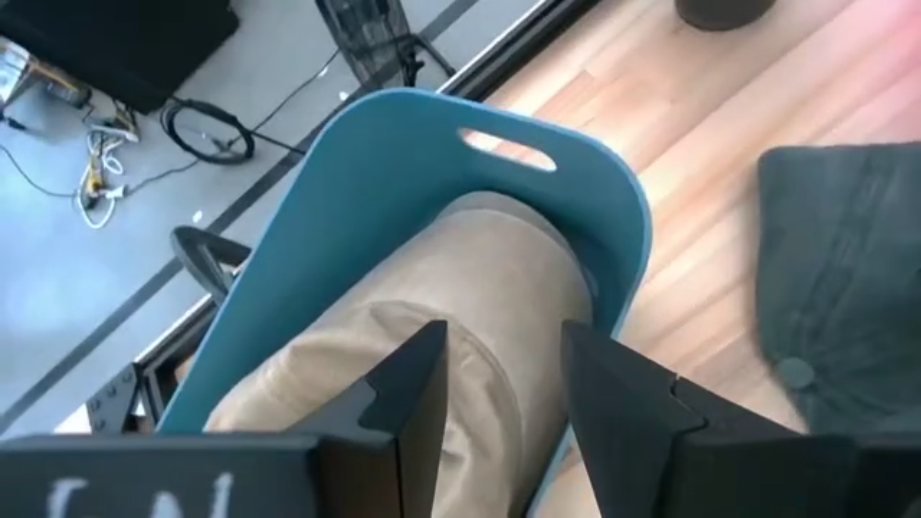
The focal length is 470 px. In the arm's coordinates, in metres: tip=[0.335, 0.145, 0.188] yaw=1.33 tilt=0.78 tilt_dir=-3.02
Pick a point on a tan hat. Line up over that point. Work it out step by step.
Tan hat: at (461, 288)
Where the gripper would land: (590, 404)
Error right in the image ≈ -0.049 m
Error up in the image ≈ 0.052 m
Image right, in the arm's axes = (cos(yaw), sin(yaw)) = (cos(1.33), sin(1.33)) = (0.238, 0.971)
Image up, in the arm's axes = (-sin(yaw), cos(yaw)) = (-0.971, 0.238)
Move = error right · image right + error up · image up = -0.049 · (0.238, 0.971) + 0.052 · (-0.971, 0.238) = (-0.062, -0.035) m
New position = tip + move = (0.335, 0.145) + (-0.062, -0.035) = (0.273, 0.110) m
Length of the move = √((-0.062)² + (-0.035)²) = 0.071 m
Lined up before moving (within 0.02 m)? 0.071 ≥ 0.02, so no
